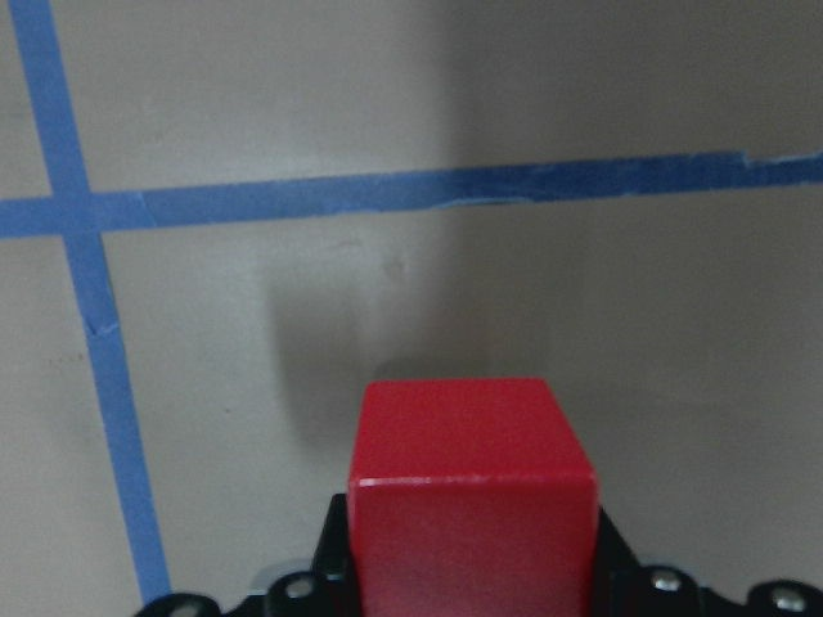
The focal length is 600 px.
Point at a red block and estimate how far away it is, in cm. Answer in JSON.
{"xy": [472, 485], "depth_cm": 11.9}
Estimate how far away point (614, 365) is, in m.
0.174
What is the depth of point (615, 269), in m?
0.165
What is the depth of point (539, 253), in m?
0.164
